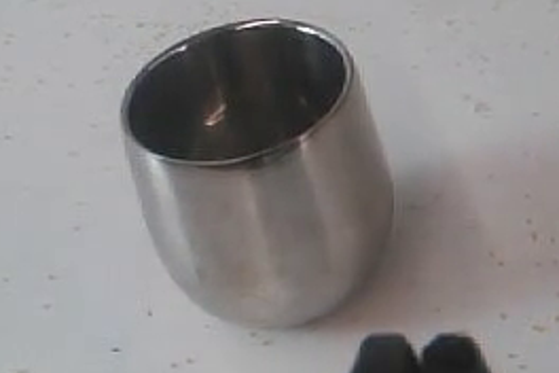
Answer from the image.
The small steel cup has a width of 0.07 m.
Seen from the camera, the small steel cup lies at a depth of 0.27 m.
